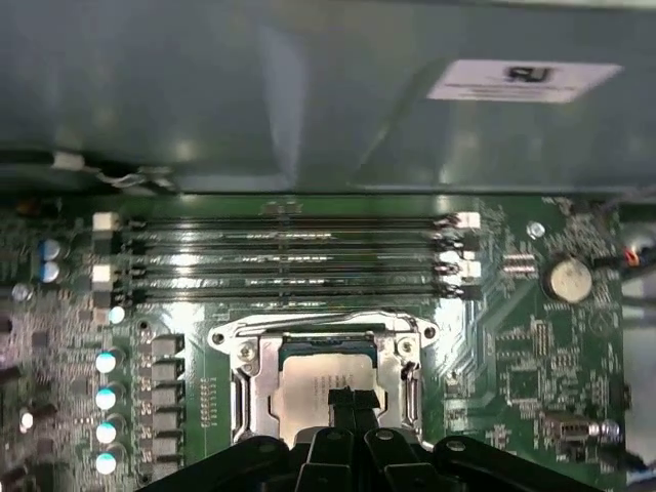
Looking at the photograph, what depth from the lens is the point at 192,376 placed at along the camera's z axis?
0.18 meters

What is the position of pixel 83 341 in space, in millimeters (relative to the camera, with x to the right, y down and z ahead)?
(-106, 39, 174)

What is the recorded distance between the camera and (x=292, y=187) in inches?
7.08

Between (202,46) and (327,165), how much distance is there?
7.6 centimetres

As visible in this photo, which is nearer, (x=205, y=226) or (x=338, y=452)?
(x=338, y=452)

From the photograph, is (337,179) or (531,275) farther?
(531,275)

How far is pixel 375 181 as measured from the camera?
16.9cm

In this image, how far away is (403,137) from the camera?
111mm

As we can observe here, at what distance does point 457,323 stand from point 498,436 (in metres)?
0.06

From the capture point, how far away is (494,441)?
0.618 feet

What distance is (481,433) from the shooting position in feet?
0.62

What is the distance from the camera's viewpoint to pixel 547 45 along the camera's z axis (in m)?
0.06

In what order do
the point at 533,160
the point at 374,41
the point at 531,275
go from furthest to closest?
the point at 531,275 → the point at 533,160 → the point at 374,41

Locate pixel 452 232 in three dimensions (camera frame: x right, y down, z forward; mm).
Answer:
(55, -8, 178)

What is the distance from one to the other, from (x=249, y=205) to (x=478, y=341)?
4.83 inches

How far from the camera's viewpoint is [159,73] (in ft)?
0.26

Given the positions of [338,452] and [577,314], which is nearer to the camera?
[338,452]

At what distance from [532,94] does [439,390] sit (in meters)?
0.14

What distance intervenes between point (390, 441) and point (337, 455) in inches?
0.75

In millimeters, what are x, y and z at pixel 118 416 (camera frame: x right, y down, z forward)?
(-91, 72, 174)

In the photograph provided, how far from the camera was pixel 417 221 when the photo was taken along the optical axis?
185mm

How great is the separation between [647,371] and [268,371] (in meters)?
0.20

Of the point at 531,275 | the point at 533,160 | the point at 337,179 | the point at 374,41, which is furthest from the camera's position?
the point at 531,275
